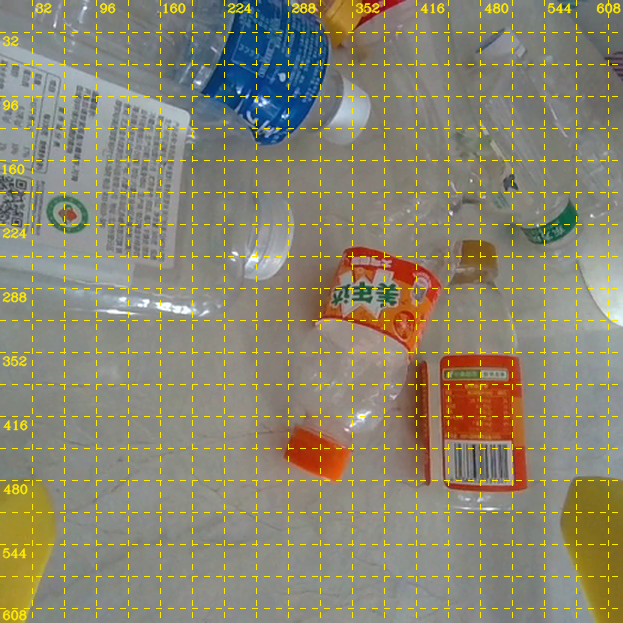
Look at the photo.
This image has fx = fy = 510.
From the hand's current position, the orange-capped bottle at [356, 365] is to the right.
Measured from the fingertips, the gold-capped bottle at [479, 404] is 8.5 inches away.
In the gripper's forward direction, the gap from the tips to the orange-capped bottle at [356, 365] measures 5.3 inches.
